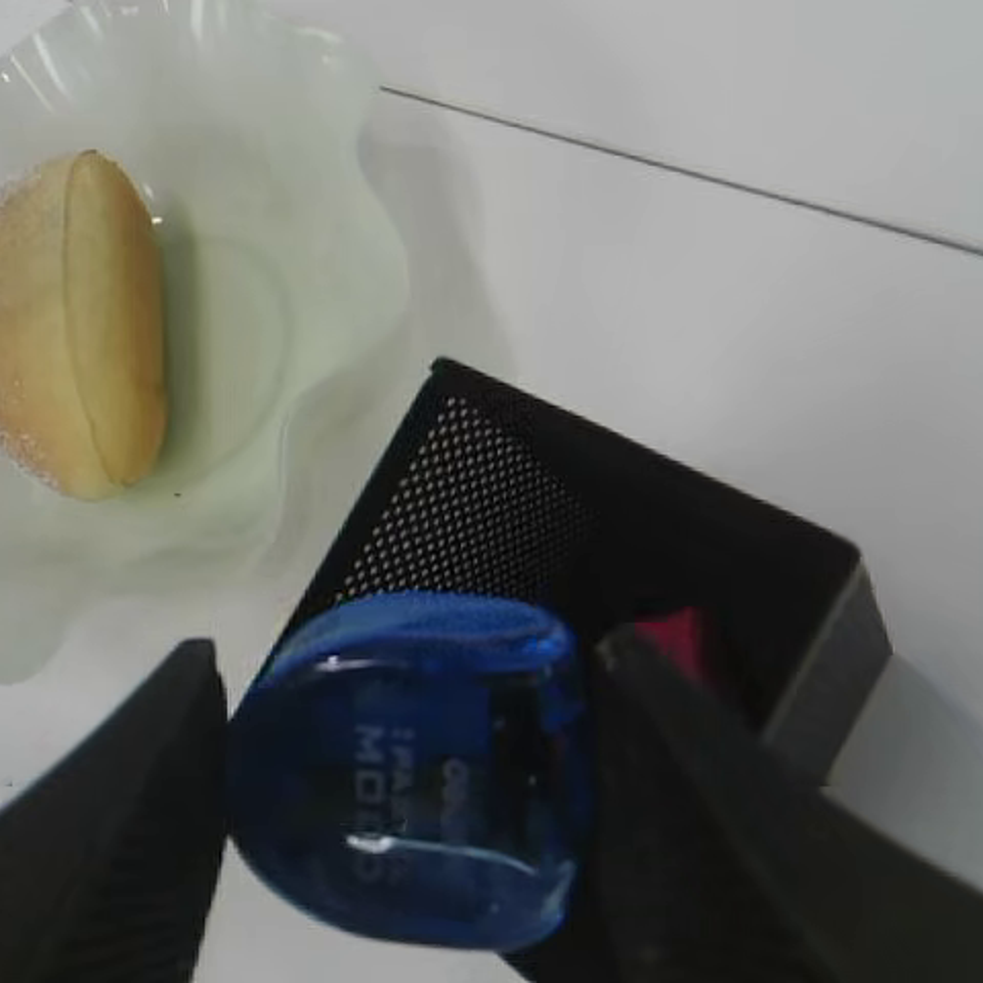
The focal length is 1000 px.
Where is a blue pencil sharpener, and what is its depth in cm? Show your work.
Position in the image: (410, 766)
Edge pixels: (227, 749), (592, 784)
Size in the image = √((592 - 227)² + (784 - 749)²) = 367 px
Actual size ≈ 4.0 cm
Depth = focal length × actual size / size in the image = 1000 × 4.0 / 367 = 10.9 cm
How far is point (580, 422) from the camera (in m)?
0.155
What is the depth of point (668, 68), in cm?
29.6
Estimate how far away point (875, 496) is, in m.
0.232
